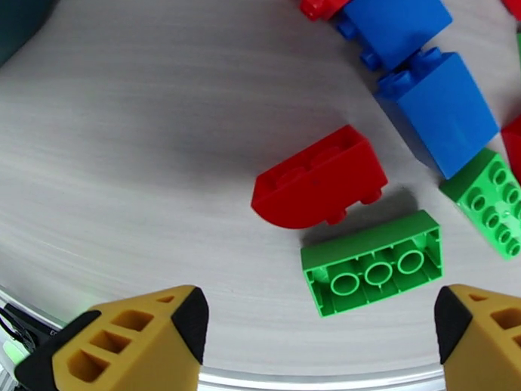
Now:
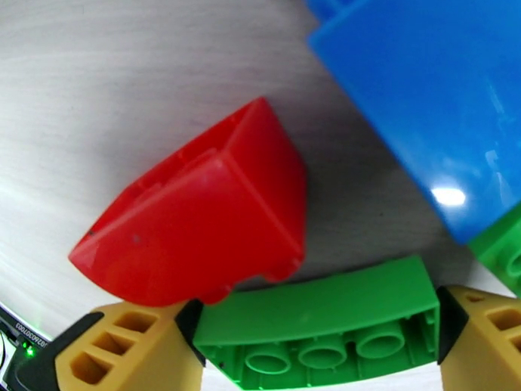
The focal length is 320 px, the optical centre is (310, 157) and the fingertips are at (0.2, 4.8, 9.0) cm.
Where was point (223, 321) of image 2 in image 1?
[323, 250]
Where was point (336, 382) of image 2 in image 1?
[385, 296]
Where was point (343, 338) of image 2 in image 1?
[391, 254]
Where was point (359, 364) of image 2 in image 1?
[397, 281]
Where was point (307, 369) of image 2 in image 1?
[366, 288]
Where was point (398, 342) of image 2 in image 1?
[420, 259]
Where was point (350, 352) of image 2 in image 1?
[394, 268]
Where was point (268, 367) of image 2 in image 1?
[344, 288]
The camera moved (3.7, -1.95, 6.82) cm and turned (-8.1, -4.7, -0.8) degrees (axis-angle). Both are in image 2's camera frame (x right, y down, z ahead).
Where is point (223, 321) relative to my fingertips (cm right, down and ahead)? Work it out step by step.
Match in image 1: (323, 250)
Lens distortion: too large to triangulate
Depth ≈ 7.4 cm
Right of the camera ≈ -2.3 cm
Down from the camera ≈ 4.4 cm
Offset = (right, down, depth) - fingertips = (-2.3, 4.4, 7.4) - (0.2, 4.8, 9.0) = (-2.5, -0.4, -1.6) cm
Would the fingertips close on that exact spot? maybe
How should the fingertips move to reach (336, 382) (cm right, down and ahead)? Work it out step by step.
Match in image 1: (385, 296)
Lens distortion: too large to triangulate
Depth ≈ 7.6 cm
Right of the camera ≈ 0.8 cm
Down from the camera ≈ 6.7 cm
Offset = (right, down, depth) - fingertips = (0.8, 6.7, 7.6) - (0.2, 4.8, 9.0) = (0.6, 1.9, -1.4) cm
Would the fingertips close on that exact spot? yes
